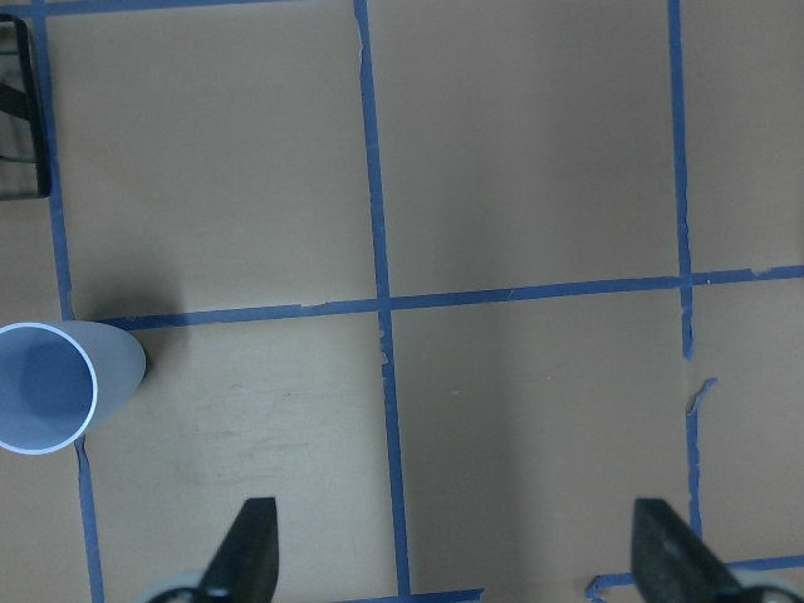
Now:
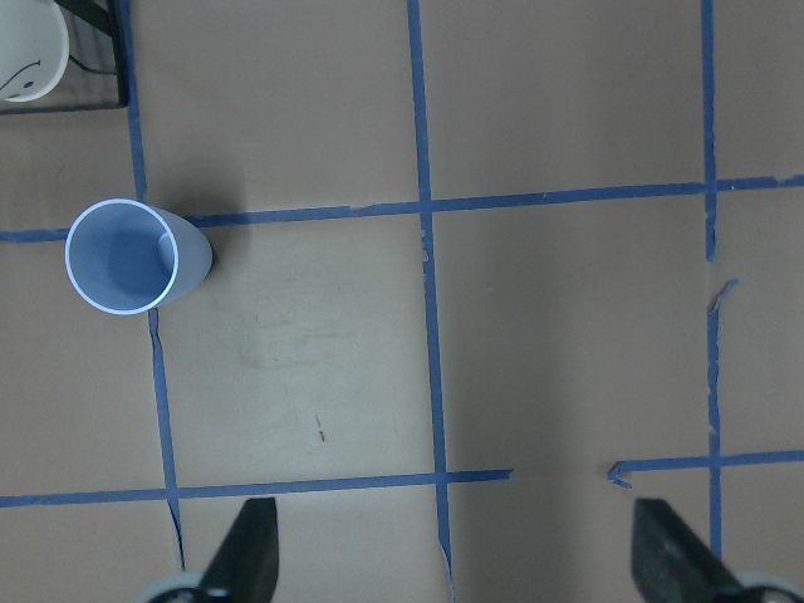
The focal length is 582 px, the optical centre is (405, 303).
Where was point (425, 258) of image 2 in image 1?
[384, 360]
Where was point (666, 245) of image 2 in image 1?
[641, 343]
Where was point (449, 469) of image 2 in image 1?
[413, 591]
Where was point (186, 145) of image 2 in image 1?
[116, 239]
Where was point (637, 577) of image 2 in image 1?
on the gripper
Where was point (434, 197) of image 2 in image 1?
[392, 294]
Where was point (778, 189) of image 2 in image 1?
[755, 282]
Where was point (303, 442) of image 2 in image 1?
hidden
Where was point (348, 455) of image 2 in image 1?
[301, 579]
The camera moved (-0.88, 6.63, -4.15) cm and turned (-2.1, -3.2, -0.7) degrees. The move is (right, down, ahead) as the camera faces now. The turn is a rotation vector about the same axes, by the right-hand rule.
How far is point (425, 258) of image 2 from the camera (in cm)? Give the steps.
In image 1: (384, 360)
Lens distortion: small
With the camera's turn undone = (384, 360) rotated by (2.1, 3.2, 0.7) degrees = (416, 338)
Shift in y = 338 - 258 = 80 px
Pixels from centre = 338 - 303 = 35 px
Depth = (focal length · move down - pixels from centre · move ahead) / shift = (582 · 6.63 - 35 · (-4.15)) / 80 = (3858.66 - (-145.25)) / 80 = 4003.91 / 80 = 50.0 cm
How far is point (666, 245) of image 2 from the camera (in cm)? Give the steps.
In image 1: (641, 343)
Lens distortion: small
With the camera's turn undone = (641, 343) rotated by (2.1, 3.2, 0.7) degrees = (679, 325)
Shift in y = 325 - 245 = 80 px
Pixels from centre = 325 - 303 = 22 px
Depth = (focal length · move down - pixels from centre · move ahead) / shift = (582 · 6.63 - 22 · (-4.15)) / 80 = (3858.66 - (-91.3)) / 80 = 3949.96 / 80 = 49.4 cm
